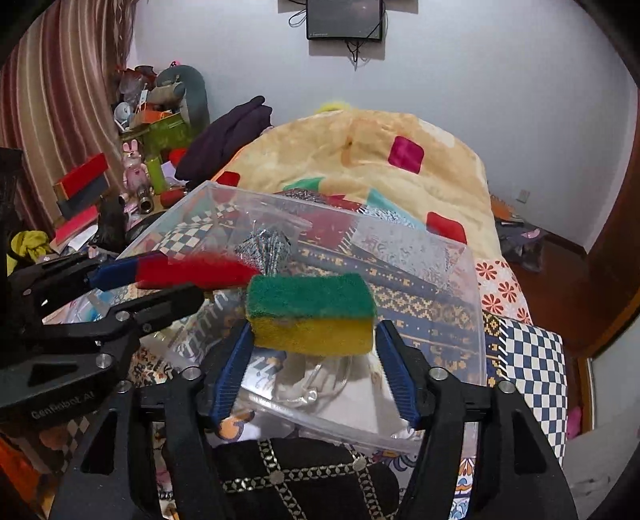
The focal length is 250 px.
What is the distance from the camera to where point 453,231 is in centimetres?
41.8

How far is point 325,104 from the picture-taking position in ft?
3.988

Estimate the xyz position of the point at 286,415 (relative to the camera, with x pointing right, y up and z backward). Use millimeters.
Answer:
(-11, -64, -90)

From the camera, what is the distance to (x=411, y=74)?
0.936 m

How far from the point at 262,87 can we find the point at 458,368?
164.3 centimetres

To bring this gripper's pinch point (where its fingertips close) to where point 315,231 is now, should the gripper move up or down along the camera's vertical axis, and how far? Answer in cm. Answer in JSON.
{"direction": "up", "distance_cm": 6.5}

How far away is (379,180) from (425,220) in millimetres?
124

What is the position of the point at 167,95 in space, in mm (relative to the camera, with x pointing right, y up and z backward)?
(-971, 1129, -1140)

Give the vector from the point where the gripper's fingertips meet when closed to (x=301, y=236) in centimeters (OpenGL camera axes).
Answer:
(-1.1, 6.2, -8.3)

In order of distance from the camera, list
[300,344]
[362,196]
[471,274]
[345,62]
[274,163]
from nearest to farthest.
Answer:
[300,344] → [471,274] → [362,196] → [274,163] → [345,62]

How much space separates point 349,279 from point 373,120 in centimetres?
59.5

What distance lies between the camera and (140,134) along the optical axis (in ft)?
3.564

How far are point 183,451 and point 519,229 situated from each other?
1.418 meters

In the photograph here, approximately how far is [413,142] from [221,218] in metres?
0.523

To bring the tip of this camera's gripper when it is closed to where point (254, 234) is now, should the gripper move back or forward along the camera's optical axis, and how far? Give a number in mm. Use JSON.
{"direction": "forward", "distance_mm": 83}

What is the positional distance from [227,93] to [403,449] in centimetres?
181.7

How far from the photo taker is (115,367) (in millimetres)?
61

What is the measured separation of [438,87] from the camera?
0.928 metres

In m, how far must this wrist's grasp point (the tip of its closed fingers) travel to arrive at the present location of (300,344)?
0.015

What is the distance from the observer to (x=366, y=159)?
0.549m

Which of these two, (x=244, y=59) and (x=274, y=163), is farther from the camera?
(x=244, y=59)

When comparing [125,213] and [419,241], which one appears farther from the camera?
[125,213]

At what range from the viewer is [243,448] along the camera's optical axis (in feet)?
0.358

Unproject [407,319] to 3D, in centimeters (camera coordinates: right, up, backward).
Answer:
(8.7, -4.9, -21.2)

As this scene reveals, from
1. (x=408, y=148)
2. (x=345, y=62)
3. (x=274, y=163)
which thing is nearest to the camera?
(x=408, y=148)

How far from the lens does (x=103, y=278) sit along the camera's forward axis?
11.4 cm

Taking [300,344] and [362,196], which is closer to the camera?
[300,344]
